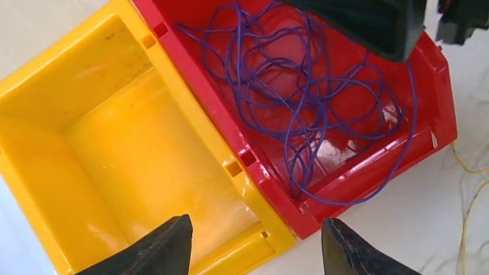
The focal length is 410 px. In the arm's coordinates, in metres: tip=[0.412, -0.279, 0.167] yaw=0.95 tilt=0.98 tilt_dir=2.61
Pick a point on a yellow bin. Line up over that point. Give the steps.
Yellow bin: at (103, 143)
Where the gripper would land: (280, 221)
Error right in the picture ≈ -0.142 m
Error up in the picture ≈ 0.058 m
Picture right, in the arm's axes = (cos(yaw), sin(yaw)) = (cos(0.95), sin(0.95)) = (0.582, 0.813)
Picture up, in the arm's axes = (-sin(yaw), cos(yaw)) = (-0.813, 0.582)
Move = error right × picture right + error up × picture up = -0.142 × (0.582, 0.813) + 0.058 × (-0.813, 0.582) = (-0.130, -0.082) m
Target = tip + move = (0.412, -0.279) + (-0.130, -0.082) = (0.282, -0.361) m
Length of the move = √((-0.130)² + (-0.082)²) = 0.154 m
Lined up already (within 0.02 m)? 0.154 ≥ 0.02, so no
